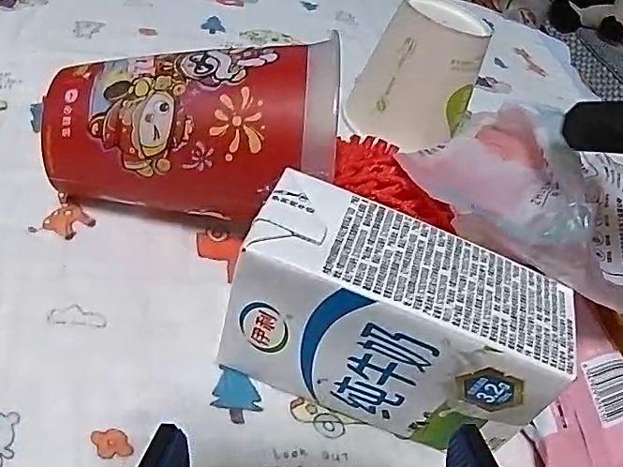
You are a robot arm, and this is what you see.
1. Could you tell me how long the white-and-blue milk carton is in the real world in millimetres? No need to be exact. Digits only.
105
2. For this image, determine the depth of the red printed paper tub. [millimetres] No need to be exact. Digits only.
199
